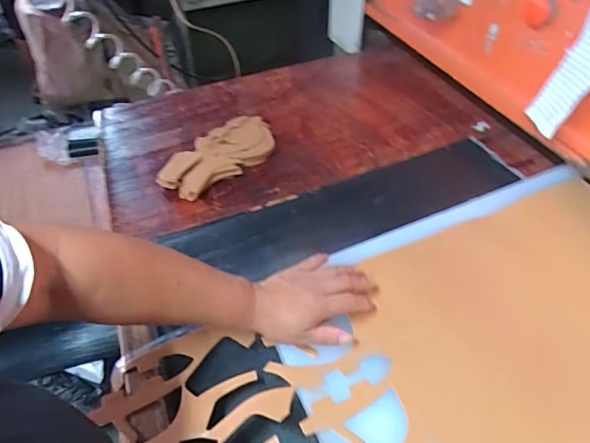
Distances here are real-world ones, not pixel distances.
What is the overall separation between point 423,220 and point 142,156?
0.514 meters

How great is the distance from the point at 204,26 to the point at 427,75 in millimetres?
1286

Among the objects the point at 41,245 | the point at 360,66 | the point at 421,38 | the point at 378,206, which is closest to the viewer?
the point at 41,245

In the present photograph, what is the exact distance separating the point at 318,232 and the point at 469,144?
327 millimetres

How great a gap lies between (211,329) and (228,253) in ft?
0.462

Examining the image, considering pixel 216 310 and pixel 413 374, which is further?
pixel 413 374

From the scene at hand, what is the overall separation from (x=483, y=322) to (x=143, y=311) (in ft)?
1.796

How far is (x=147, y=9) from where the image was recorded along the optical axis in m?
2.491

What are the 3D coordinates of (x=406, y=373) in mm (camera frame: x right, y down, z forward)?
(188, 255, 765)

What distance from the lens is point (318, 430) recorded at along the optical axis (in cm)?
44.1

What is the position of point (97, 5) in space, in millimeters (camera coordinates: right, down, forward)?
(-838, -914, 1931)

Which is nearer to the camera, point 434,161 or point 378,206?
point 378,206

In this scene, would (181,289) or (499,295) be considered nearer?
(181,289)

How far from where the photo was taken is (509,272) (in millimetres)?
702

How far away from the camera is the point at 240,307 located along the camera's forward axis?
44.4 centimetres

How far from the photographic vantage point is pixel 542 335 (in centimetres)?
69.4

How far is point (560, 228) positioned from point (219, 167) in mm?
532

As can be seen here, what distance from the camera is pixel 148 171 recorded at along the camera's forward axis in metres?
0.790

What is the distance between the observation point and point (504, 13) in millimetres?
686

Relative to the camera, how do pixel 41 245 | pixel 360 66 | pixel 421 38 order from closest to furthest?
pixel 41 245, pixel 421 38, pixel 360 66

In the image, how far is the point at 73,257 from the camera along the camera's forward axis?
0.343m

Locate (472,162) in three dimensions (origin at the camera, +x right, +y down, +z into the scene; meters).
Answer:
(0.285, -0.094, 0.733)

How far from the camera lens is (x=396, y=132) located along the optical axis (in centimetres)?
84.3
